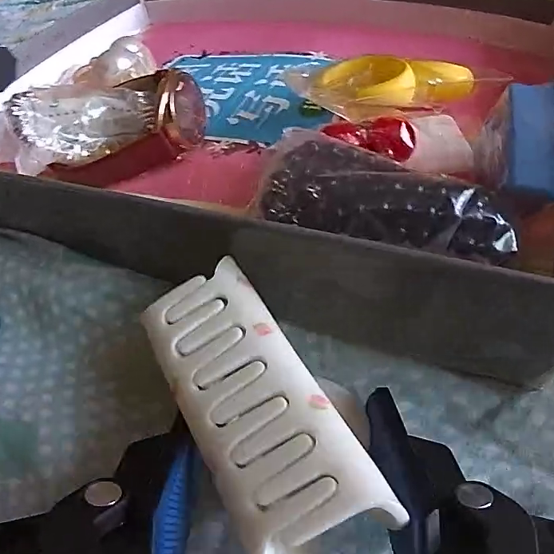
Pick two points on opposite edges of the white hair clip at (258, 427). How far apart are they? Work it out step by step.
Real size ≈ 2.6 cm
Endpoints: (202, 458), (324, 392)
Apparent size = √((324 − 202)² + (458 − 392)²) = 139 px
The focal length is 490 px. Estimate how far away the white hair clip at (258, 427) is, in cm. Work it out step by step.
Distance = focal length × real size ÷ apparent size = 490 × 2.6 ÷ 139 = 9.2 cm
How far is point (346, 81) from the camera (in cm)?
16.6
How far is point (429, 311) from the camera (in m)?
0.107
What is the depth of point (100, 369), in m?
0.139
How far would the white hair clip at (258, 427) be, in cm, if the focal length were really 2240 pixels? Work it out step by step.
Distance = focal length × real size ÷ apparent size = 2240 × 2.6 ÷ 139 = 41.9 cm
